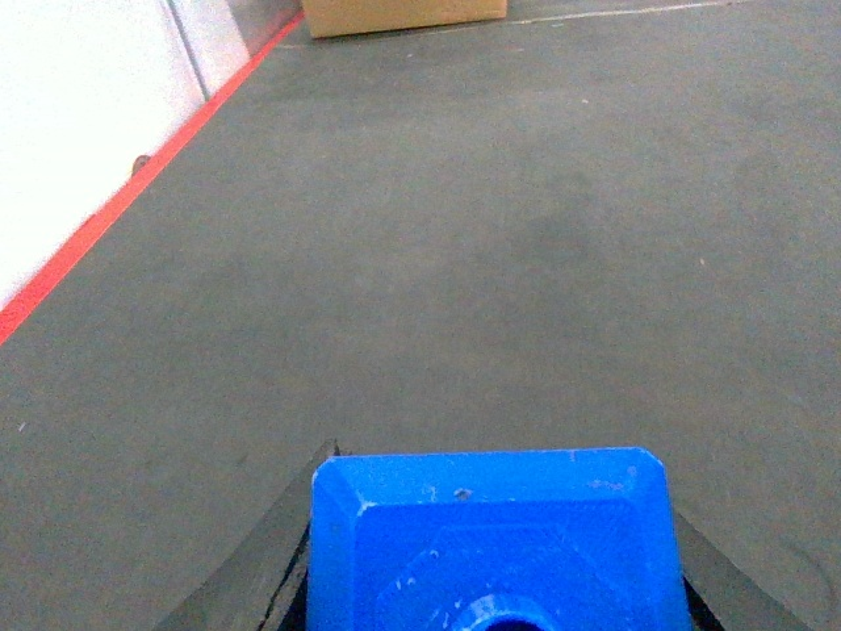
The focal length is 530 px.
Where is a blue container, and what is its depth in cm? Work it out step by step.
Pixel: (532, 539)
Edge pixels: (312, 539), (674, 539)
Size in the image = 674 - 312 = 362 px
True size ≈ 4.6 cm
Depth = focal length * true size / size in the image = 530 * 4.6 / 362 = 6.7 cm
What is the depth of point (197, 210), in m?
0.66
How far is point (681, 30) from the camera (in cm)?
99.1
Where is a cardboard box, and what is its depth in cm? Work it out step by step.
Pixel: (331, 19)
Edge pixels: (306, 19), (494, 19)
Size in the image = 494 - 306 = 188 px
True size ≈ 42.8 cm
Depth = focal length * true size / size in the image = 530 * 42.8 / 188 = 120.7 cm
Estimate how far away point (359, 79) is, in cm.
98.2
